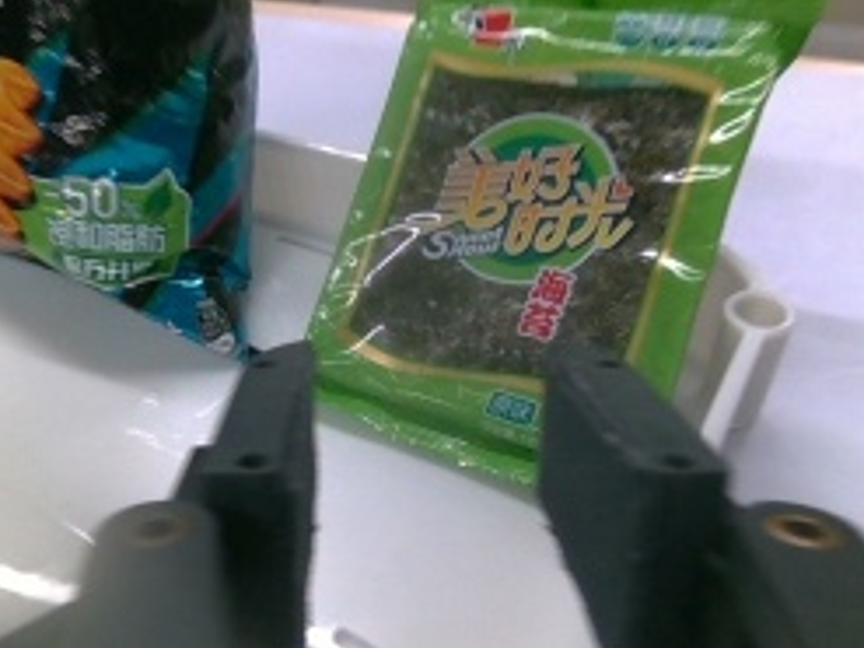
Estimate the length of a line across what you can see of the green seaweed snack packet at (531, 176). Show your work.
True span ≈ 10.3 cm
Edge pixels: (378, 134), (719, 229)
Span in pixels = √((719 - 378)² + (229 - 134)²) = 354 px
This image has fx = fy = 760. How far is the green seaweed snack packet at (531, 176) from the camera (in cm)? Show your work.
Depth = focal length · true span / span in pixels = 760 · 10.3 / 354 = 22.1 cm
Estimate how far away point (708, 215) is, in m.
0.20
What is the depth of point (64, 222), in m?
0.23
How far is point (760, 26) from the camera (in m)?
0.20
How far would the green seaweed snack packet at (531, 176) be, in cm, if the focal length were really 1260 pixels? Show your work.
Depth = focal length · true span / span in pixels = 1260 · 10.3 / 354 = 36.7 cm
